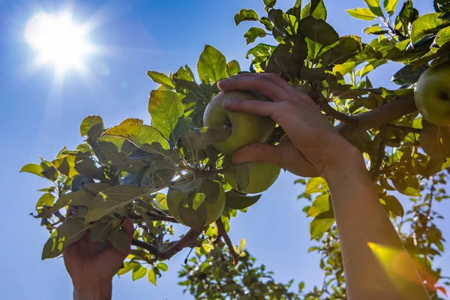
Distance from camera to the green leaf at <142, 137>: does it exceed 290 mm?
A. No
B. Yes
B.
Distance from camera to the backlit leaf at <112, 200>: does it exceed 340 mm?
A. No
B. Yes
B.
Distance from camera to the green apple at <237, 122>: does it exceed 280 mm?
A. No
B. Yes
B.
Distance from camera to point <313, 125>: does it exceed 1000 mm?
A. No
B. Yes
A.
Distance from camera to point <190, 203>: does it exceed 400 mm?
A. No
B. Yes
B.
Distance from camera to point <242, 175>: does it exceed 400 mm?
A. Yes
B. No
A.
